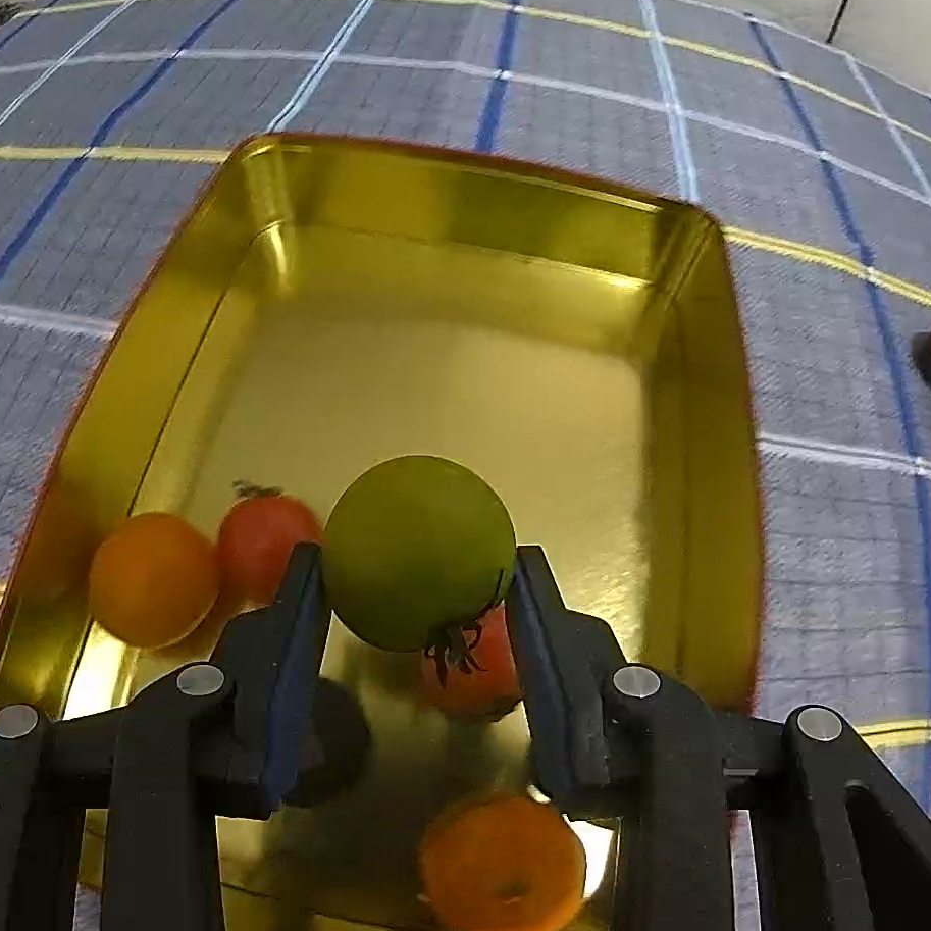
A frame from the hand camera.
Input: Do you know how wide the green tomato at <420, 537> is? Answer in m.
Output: 0.034m.
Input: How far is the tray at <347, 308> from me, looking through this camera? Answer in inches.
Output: 8.9in.
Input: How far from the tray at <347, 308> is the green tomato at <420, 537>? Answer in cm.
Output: 14.2cm.
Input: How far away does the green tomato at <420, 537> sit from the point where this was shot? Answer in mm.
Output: 98mm.
